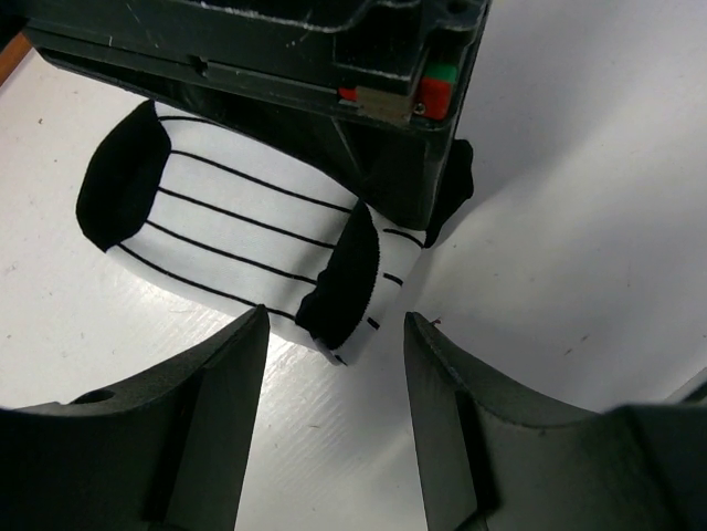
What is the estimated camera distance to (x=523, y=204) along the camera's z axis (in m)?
0.16

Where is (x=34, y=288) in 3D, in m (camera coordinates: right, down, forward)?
(-0.161, 0.010, 0.217)

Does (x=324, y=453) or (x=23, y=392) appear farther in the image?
(x=23, y=392)

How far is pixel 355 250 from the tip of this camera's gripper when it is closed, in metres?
0.03

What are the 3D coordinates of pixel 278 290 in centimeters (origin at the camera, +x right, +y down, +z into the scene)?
(-3.1, 0.9, 18.5)

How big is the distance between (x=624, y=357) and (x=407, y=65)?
142 mm

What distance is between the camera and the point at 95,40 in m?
0.09

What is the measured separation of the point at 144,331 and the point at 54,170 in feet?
0.31

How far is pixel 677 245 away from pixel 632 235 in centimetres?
1.5

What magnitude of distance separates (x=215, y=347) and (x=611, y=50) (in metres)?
0.17

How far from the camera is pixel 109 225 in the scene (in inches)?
7.95

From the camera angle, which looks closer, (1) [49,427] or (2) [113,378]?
(1) [49,427]

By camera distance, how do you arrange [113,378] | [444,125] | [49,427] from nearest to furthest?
[49,427], [444,125], [113,378]

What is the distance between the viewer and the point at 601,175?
15.7cm

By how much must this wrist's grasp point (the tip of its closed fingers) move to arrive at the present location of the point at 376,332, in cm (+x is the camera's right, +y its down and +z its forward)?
(1.6, 0.8, 2.6)

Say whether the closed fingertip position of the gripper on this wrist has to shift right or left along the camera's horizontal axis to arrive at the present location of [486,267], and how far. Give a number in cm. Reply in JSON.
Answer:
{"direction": "right", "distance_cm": 5.8}

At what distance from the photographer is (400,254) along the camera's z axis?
0.551 ft

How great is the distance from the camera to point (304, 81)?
0.245ft

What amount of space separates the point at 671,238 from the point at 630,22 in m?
0.08

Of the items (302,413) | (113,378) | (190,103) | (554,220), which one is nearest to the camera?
(190,103)

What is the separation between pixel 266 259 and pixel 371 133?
0.09m

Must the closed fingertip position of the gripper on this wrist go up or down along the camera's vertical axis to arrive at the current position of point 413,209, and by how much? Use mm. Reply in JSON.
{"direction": "up", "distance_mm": 37}

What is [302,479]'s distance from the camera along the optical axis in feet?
0.59

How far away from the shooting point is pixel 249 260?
18.9cm

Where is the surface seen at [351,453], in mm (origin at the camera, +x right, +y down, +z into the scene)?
(0, 76, 177)

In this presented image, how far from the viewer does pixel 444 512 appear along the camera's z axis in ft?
0.28

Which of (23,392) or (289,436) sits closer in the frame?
(289,436)
